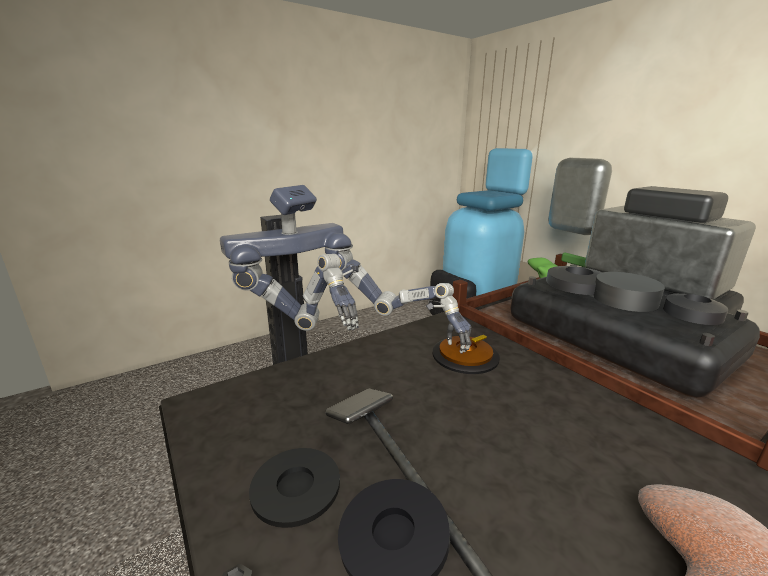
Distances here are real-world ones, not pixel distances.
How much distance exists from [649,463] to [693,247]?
110.1cm

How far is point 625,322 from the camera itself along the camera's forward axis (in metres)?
1.518

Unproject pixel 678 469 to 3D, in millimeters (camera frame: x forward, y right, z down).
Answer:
(1099, 853, 526)

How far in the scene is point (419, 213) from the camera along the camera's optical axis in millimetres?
4048

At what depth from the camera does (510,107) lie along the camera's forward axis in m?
3.540

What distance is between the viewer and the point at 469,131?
4.000m

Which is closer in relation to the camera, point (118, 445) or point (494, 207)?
point (118, 445)

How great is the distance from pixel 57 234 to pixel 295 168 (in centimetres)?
167.1

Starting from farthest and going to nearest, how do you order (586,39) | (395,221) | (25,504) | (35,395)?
(395,221) > (586,39) > (35,395) > (25,504)

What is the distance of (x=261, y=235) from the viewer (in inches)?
62.70

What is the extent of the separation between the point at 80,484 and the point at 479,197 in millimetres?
3274

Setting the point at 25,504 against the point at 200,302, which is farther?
the point at 200,302

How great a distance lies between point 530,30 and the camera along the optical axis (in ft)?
10.625

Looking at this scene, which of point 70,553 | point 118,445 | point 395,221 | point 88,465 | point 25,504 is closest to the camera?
point 70,553

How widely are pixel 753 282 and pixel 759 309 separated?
0.174 meters

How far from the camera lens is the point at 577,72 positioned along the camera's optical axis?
9.815 feet

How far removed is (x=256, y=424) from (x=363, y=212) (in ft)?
8.788

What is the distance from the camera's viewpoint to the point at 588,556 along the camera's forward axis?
868mm

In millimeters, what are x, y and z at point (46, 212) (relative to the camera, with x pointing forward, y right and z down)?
(2372, -2109, -472)

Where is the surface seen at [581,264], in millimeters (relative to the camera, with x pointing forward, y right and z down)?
(2272, 1182, -141)

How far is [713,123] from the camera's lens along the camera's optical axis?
2.383 m

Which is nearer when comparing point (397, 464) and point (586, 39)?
point (397, 464)

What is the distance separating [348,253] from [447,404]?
2.615 ft
